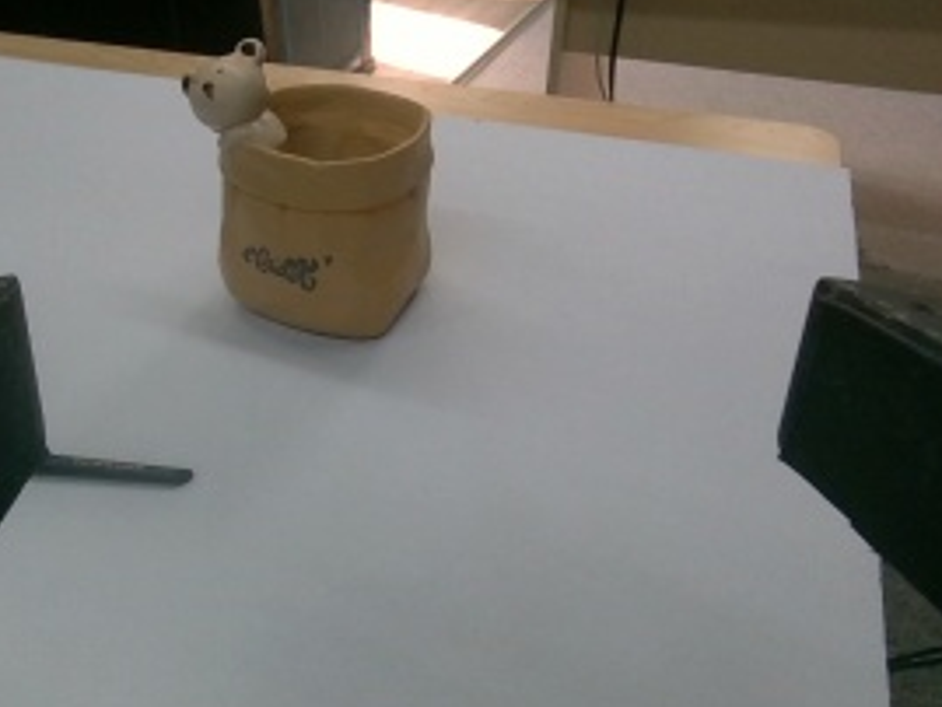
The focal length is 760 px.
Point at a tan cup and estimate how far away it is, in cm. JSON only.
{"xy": [330, 225], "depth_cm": 26.7}
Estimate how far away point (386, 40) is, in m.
2.695
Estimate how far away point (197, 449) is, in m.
0.258
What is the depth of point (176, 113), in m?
0.494
